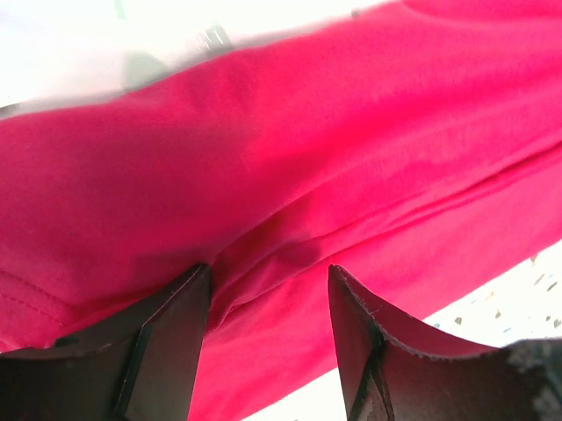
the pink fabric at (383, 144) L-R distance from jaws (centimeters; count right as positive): 4.8
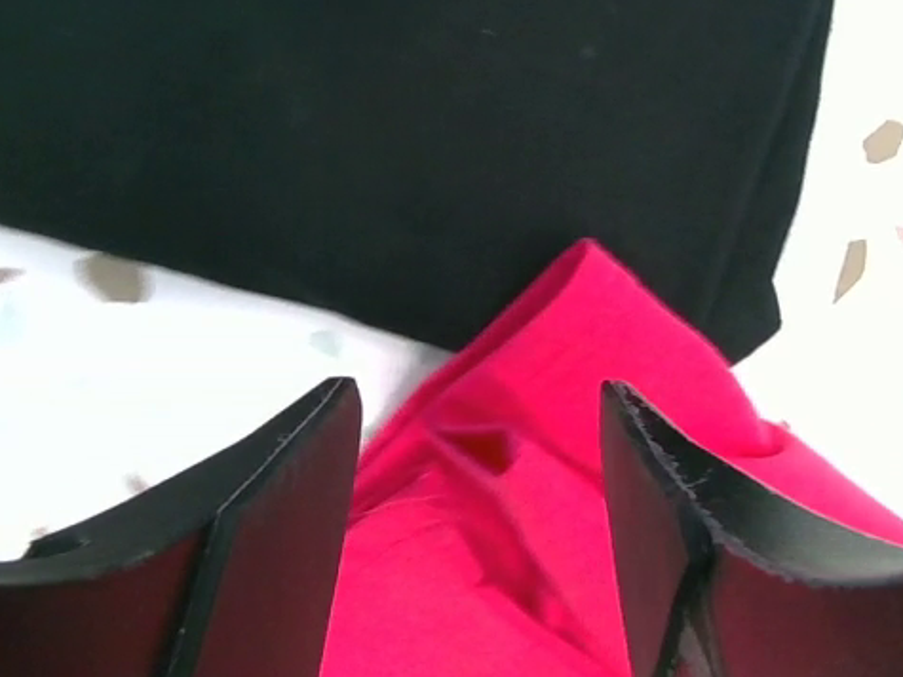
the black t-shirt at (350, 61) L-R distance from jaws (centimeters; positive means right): -3.7
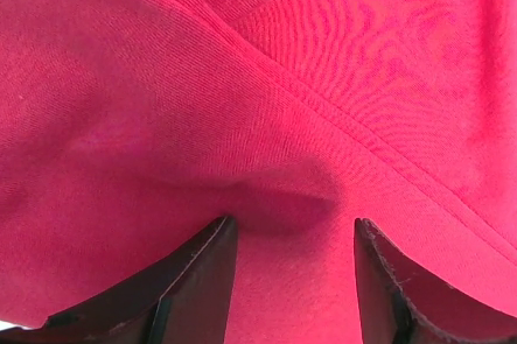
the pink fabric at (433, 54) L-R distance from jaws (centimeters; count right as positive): 4.9
